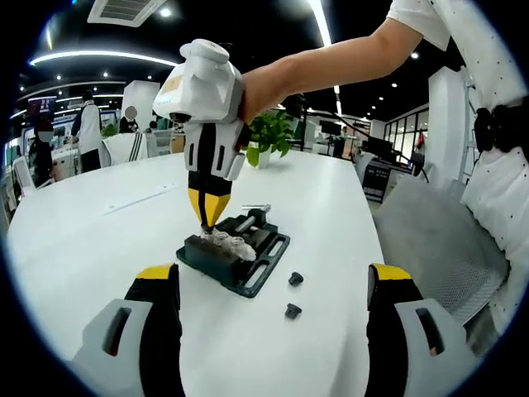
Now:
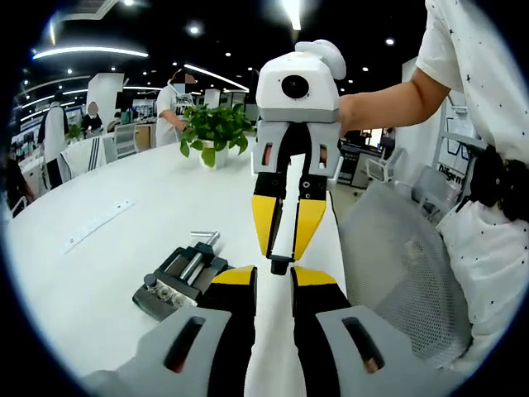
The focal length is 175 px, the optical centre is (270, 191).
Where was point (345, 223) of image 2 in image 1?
[380, 215]
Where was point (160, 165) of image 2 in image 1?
hidden
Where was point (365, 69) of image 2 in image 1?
[394, 84]
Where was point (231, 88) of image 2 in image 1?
hidden
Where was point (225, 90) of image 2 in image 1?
hidden
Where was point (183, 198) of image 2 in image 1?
hidden
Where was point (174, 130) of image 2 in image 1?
hidden
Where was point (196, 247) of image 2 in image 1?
[249, 213]
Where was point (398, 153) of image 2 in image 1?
[428, 168]
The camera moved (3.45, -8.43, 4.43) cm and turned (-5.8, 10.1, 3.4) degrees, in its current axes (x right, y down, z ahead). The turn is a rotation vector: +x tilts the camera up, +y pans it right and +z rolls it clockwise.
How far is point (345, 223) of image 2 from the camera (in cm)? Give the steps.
Match in image 1: (380, 215)
Lens distortion: too large to triangulate
Depth by eye ≈ 42.9 cm
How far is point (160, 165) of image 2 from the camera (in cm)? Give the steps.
Match in image 1: hidden, so can't triangulate
Depth by eye ≈ 75.7 cm
